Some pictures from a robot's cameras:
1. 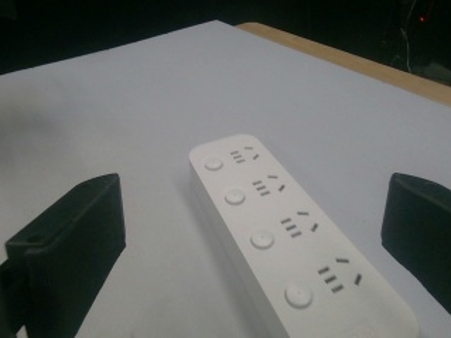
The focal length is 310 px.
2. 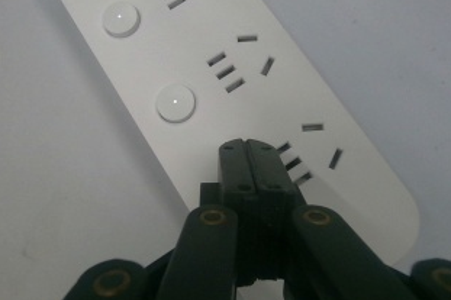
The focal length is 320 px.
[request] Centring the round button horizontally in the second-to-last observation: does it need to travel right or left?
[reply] left
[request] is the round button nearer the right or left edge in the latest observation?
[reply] left
